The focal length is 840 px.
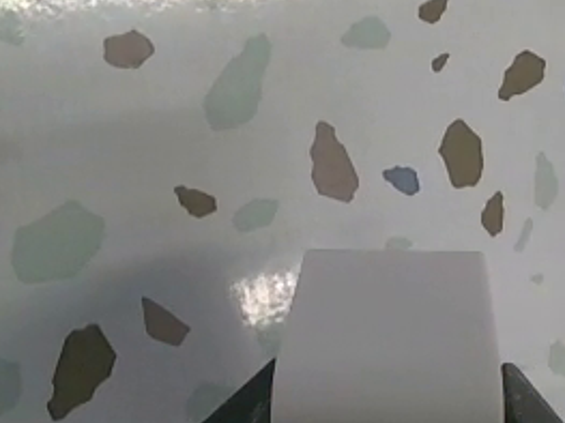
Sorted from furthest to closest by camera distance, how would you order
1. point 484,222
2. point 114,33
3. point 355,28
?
point 484,222, point 355,28, point 114,33

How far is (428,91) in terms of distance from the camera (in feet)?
0.720

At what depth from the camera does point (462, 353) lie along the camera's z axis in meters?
0.114

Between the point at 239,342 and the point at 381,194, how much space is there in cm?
5.2

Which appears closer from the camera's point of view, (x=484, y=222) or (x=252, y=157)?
(x=252, y=157)

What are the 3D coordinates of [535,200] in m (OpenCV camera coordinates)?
(0.075, -0.003, 0.241)

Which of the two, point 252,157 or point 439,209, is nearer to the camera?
point 252,157

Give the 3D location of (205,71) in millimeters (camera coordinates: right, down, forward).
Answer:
(-16, -31, 192)

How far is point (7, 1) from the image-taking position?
0.174 m

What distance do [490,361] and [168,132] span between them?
0.102 metres

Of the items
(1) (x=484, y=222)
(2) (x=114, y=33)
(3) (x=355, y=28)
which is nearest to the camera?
(2) (x=114, y=33)

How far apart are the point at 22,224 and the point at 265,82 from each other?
61 mm

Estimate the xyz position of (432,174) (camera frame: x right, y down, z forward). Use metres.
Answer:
(0.040, -0.010, 0.223)

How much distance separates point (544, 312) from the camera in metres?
0.247

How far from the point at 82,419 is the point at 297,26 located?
0.100 metres

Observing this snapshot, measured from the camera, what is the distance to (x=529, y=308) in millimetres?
244

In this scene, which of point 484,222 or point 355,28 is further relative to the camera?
point 484,222

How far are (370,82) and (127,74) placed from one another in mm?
60

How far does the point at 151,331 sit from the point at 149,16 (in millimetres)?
68

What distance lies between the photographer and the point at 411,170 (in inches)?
8.65

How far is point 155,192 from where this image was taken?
0.627 feet

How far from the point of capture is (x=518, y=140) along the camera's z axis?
235 millimetres

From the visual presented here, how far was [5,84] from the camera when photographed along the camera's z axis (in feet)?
0.576
